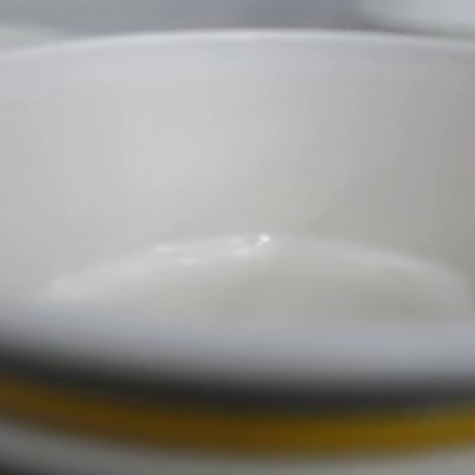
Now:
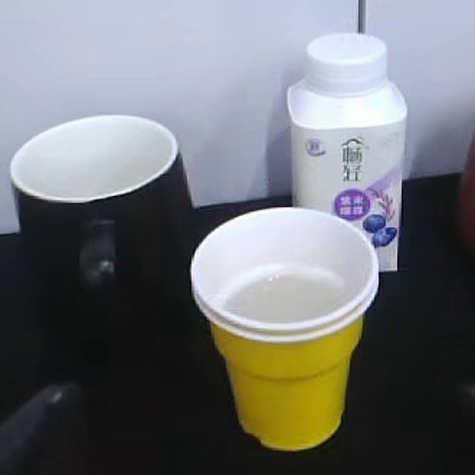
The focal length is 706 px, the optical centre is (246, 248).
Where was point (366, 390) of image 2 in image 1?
out of view
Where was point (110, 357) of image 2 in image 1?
out of view
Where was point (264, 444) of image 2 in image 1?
out of view
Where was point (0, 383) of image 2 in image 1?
out of view
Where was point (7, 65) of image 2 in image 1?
out of view
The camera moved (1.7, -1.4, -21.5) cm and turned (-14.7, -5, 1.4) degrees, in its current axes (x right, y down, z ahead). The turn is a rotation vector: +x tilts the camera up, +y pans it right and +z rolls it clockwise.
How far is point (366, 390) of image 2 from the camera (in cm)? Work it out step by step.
In image 1: out of view, so can't triangulate
Depth ≈ 31.5 cm
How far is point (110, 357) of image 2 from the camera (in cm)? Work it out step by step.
In image 1: out of view, so can't triangulate
Depth ≈ 34.3 cm
